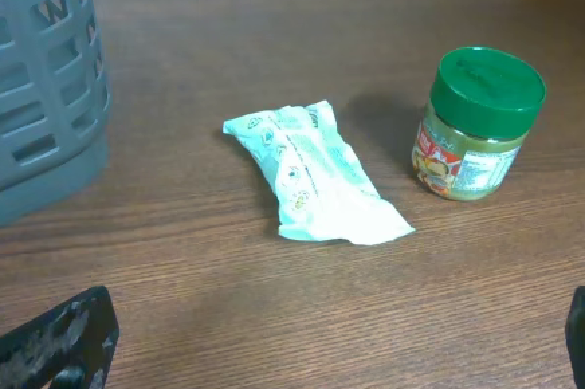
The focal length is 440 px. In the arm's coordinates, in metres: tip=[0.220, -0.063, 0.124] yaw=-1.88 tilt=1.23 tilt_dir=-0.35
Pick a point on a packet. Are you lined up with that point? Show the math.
Packet: pixel (336, 207)
Where the gripper would land if lowered vertically: below the image
Offset right in the image ≈ 0.005 m
Offset up in the image ≈ 0.115 m
Image right, in the arm's axes = (cos(yaw), sin(yaw)) = (cos(-1.88), sin(-1.88)) = (-0.304, -0.953)
Image up, in the arm's axes = (-sin(yaw), cos(yaw)) = (0.953, -0.304)
Move = offset right × image right + offset up × image up = 0.005 × (-0.304, -0.953) + 0.115 × (0.953, -0.304) = (0.108, -0.040) m
New position = tip + move = (0.220, -0.063) + (0.108, -0.040) = (0.328, -0.103) m
Length of the move = √(0.108² + (-0.040)²) = 0.115 m
Lined up (within 0.02 m)? 0.115 ≥ 0.02, so no
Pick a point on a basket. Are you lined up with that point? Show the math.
Basket: pixel (14, 73)
Where the gripper would land if lowered vertically: below the image
Offset right in the image ≈ -0.157 m
Offset up in the image ≈ 0.130 m
Image right, in the arm's axes = (cos(yaw), sin(yaw)) = (cos(-1.88), sin(-1.88)) = (-0.304, -0.953)
Image up, in the arm's axes = (-sin(yaw), cos(yaw)) = (0.953, -0.304)
Move = offset right × image right + offset up × image up = -0.157 × (-0.304, -0.953) + 0.130 × (0.953, -0.304) = (0.172, 0.110) m
New position = tip + move = (0.220, -0.063) + (0.172, 0.110) = (0.392, 0.047) m
Length of the move = √(0.172² + 0.110²) = 0.204 m
Lined up (within 0.02 m)? 0.204 ≥ 0.02, so no
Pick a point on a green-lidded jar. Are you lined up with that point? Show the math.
Green-lidded jar: pixel (487, 95)
Where the gripper would land if lowered vertically: below the image
Offset right in the image ≈ 0.087 m
Offset up in the image ≈ 0.158 m
Image right, in the arm's axes = (cos(yaw), sin(yaw)) = (cos(-1.88), sin(-1.88)) = (-0.304, -0.953)
Image up, in the arm's axes = (-sin(yaw), cos(yaw)) = (0.953, -0.304)
Move = offset right × image right + offset up × image up = 0.087 × (-0.304, -0.953) + 0.158 × (0.953, -0.304) = (0.124, -0.131) m
New position = tip + move = (0.220, -0.063) + (0.124, -0.131) = (0.344, -0.194) m
Length of the move = √(0.124² + (-0.131)²) = 0.180 m
Lined up (within 0.02 m)? 0.180 ≥ 0.02, so no
